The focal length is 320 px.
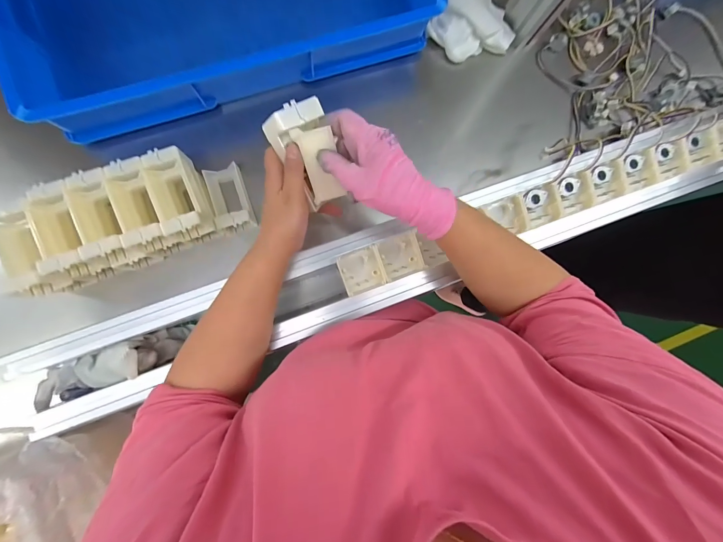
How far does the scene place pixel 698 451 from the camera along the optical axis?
0.511ft

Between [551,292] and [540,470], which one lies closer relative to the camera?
[540,470]

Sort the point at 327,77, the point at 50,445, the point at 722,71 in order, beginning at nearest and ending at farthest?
1. the point at 50,445
2. the point at 327,77
3. the point at 722,71

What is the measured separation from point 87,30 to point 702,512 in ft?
2.94

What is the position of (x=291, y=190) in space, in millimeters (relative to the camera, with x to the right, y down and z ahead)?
(-69, -79, 311)

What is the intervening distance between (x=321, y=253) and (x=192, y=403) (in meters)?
0.21

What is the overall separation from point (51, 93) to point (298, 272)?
1.467ft

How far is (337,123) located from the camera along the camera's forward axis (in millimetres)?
300

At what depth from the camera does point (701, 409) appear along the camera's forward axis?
18.0cm

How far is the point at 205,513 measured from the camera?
17.5 centimetres

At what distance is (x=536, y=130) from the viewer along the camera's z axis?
63.5 cm

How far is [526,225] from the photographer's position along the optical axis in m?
0.41

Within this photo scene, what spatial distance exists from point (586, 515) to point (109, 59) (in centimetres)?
84.8

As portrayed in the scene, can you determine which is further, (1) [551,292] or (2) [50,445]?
(2) [50,445]

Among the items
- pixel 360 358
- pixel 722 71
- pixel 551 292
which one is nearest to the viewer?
pixel 360 358

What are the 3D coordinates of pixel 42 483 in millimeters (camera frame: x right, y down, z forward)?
(-357, 238, 353)

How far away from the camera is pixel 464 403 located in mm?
215

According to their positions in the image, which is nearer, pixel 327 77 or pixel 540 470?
pixel 540 470

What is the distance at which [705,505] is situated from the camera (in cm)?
14.2

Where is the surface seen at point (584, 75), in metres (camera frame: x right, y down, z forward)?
(0.413, -0.361, 0.584)

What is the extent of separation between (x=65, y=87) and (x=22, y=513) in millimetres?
607

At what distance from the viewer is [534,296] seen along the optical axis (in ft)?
1.03

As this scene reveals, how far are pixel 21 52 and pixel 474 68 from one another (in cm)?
71.0
